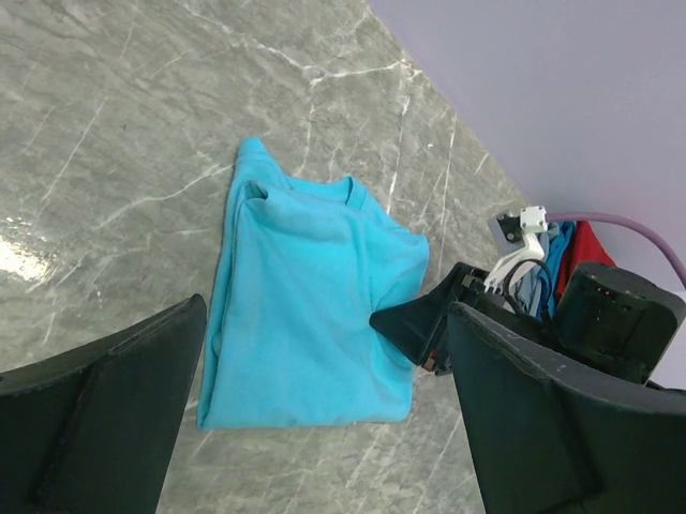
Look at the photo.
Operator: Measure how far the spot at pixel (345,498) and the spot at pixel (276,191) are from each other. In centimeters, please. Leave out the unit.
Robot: 29.7
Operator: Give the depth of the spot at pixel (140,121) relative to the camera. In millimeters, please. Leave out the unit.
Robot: 314
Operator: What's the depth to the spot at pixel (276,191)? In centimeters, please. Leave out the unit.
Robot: 34.9
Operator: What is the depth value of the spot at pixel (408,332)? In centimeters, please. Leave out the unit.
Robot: 39.2
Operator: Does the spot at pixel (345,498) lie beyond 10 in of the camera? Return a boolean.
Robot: true
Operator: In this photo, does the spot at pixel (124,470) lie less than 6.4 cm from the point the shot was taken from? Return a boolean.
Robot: false
